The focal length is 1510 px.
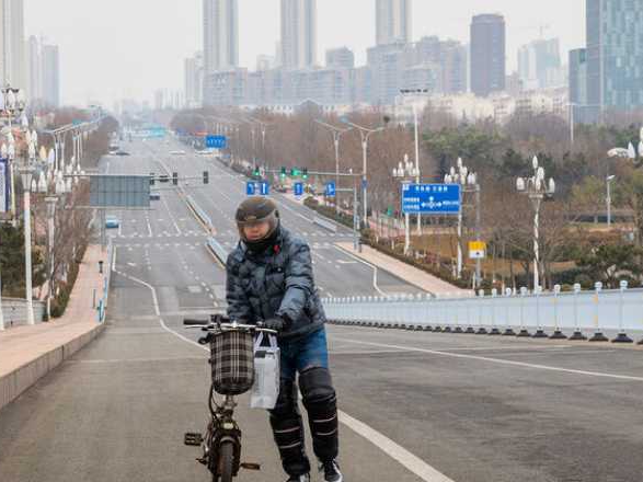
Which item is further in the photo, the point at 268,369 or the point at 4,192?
the point at 4,192

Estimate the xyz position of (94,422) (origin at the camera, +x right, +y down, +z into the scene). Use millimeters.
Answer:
(-1935, 1549, 12980)

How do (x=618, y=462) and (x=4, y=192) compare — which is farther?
(x=4, y=192)

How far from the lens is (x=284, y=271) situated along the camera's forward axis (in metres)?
8.88

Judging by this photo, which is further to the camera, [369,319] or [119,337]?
[369,319]

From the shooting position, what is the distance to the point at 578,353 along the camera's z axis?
920 inches

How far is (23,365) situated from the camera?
17.4m

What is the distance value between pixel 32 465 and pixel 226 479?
2711mm

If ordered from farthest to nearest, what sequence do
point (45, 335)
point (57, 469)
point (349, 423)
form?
point (45, 335)
point (349, 423)
point (57, 469)

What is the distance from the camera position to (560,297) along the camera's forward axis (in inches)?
1490

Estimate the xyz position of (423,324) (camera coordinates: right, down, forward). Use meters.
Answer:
(3.88, 3.20, 57.42)

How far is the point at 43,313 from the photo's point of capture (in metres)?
70.0

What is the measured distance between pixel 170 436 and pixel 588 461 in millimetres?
3680

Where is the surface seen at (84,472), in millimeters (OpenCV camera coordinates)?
(-1539, 1509, 9898)

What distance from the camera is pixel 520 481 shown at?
8785 mm

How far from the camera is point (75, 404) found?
14.9 m

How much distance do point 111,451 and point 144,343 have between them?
81.8ft

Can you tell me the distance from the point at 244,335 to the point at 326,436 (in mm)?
966

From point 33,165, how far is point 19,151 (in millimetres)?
2720

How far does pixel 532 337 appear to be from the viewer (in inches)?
1541

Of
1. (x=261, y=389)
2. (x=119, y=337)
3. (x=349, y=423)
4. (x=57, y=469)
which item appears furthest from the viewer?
(x=119, y=337)

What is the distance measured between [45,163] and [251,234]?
67.3m

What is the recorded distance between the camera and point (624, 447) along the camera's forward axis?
1001 centimetres
